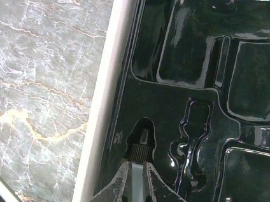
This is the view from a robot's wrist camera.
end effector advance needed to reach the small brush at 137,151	1.0cm.
